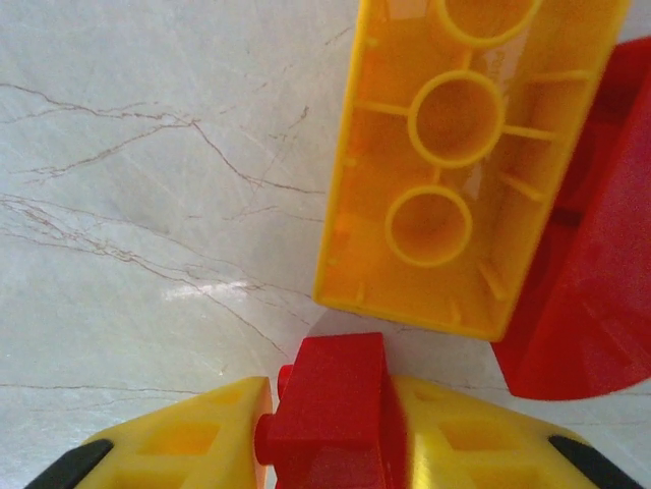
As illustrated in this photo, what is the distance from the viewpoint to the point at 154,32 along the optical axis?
0.078m

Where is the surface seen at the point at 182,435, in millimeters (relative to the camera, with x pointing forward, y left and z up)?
(70, 24, -33)

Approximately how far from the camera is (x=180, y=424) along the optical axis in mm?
69

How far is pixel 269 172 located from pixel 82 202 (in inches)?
1.83

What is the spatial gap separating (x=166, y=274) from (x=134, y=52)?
49 mm

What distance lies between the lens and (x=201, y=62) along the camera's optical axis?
78mm

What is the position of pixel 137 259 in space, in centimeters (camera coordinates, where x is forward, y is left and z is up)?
(9.6, 4.4, -0.3)

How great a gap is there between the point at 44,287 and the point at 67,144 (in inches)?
1.59

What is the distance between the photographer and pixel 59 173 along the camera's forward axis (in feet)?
0.301

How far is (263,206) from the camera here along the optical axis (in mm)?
86

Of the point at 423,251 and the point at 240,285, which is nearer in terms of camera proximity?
the point at 423,251

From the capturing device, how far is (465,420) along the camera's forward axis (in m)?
0.069

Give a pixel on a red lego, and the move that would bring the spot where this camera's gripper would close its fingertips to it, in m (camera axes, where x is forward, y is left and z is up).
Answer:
[331, 402], offset (-0.020, 0.000, 0.007)

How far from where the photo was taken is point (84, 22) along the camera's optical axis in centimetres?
7.9

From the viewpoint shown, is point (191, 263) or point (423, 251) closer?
point (423, 251)

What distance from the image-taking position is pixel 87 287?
102 millimetres

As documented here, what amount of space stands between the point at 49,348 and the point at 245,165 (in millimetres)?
81
